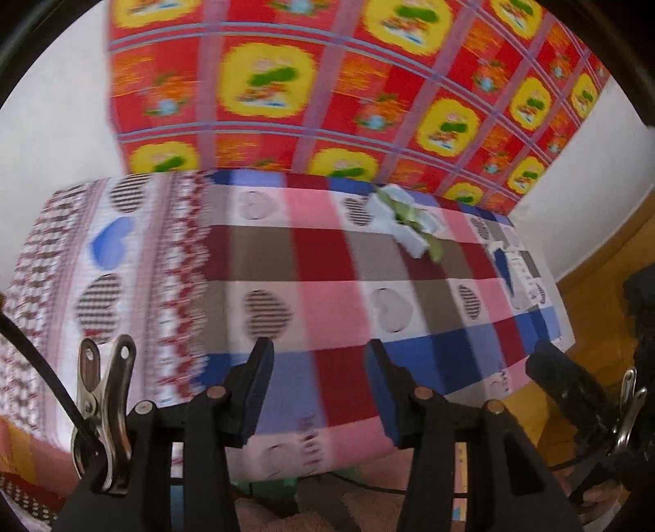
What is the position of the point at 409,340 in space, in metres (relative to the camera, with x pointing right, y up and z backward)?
(0.107, -0.070, -0.273)

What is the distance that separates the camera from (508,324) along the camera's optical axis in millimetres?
330

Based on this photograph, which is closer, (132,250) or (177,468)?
(177,468)

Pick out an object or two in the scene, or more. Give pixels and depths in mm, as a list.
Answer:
- checked cloth [324,254]: 306 mm

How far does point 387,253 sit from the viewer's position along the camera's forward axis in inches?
13.08

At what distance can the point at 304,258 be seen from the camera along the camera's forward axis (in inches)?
11.63

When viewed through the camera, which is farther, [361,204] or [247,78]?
[361,204]

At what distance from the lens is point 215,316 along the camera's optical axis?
0.768 feet

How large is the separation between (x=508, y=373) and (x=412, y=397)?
0.35m

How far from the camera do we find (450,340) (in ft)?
0.94

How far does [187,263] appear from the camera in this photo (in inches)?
9.99

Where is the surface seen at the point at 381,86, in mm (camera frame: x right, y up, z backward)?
(86, 259, -254)

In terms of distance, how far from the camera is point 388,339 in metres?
0.27

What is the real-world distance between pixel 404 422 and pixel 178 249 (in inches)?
11.08

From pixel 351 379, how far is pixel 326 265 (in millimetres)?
134

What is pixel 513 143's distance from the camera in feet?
1.08

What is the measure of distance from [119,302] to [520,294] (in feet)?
1.98

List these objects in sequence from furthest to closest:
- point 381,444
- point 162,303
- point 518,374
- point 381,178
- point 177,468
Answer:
point 381,178 → point 518,374 → point 162,303 → point 381,444 → point 177,468
